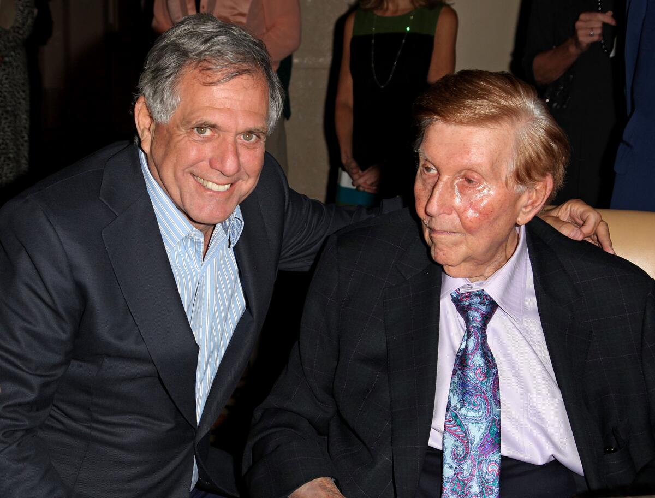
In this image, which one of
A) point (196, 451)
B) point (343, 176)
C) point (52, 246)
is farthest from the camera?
point (343, 176)

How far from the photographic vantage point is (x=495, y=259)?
179cm

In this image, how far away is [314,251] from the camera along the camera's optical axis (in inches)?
84.4

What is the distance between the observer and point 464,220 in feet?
5.32

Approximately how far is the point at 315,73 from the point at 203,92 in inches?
146

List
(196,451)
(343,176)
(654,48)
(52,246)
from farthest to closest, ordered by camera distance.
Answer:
1. (343,176)
2. (654,48)
3. (196,451)
4. (52,246)

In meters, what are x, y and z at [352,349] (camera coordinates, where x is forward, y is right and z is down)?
(1.70, 0.06, 0.23)

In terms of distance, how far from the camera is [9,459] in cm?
149

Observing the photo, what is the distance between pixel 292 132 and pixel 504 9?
1683 millimetres

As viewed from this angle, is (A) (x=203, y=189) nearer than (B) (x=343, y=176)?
Yes

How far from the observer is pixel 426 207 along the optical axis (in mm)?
1639

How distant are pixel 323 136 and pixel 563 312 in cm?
377

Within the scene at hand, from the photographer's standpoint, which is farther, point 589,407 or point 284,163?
point 284,163

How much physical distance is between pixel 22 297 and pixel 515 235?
1166mm

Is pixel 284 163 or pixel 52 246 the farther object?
pixel 284 163

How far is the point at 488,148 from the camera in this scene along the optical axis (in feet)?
5.18

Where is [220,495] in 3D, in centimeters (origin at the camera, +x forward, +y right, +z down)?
(194, -29, 66)

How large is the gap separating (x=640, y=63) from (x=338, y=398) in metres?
1.70

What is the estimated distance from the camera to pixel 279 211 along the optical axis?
2008 millimetres

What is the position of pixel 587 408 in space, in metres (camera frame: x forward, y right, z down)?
(1.68, 0.60, 0.37)

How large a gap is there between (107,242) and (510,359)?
94cm

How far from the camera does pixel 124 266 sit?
1574mm

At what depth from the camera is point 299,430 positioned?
5.58 feet
